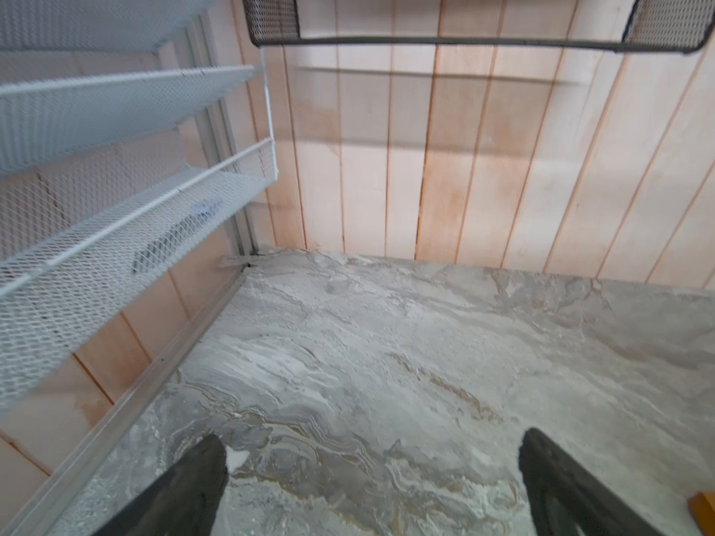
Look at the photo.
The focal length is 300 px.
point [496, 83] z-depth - 34.1 centimetres
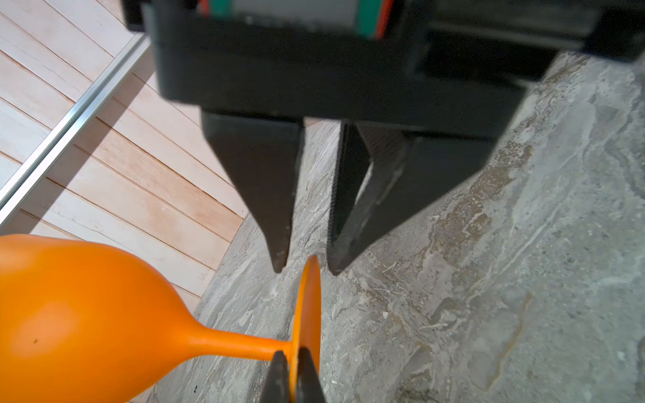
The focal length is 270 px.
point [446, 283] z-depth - 23.6 centimetres
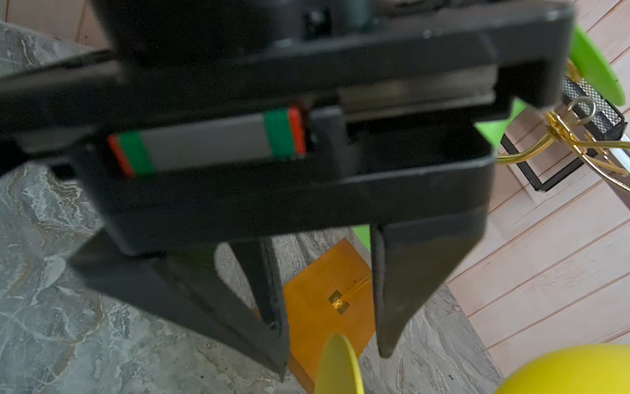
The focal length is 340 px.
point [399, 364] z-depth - 45.4 centimetres
